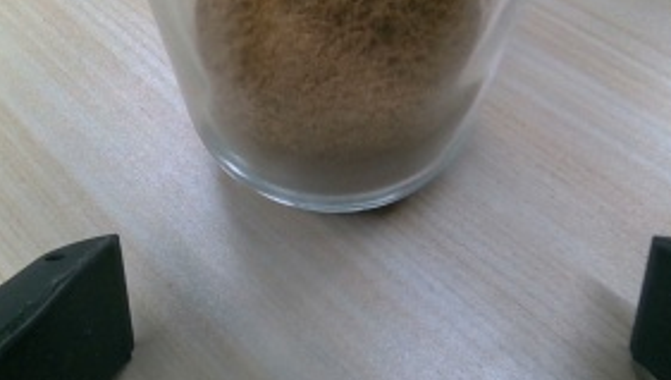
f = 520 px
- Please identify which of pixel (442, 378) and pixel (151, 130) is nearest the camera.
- Pixel (442, 378).
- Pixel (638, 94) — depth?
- 17.3 cm.
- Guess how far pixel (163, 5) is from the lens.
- 10.5 cm.
